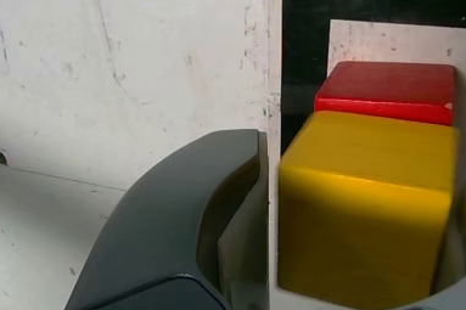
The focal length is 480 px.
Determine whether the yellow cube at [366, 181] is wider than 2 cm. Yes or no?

Yes.

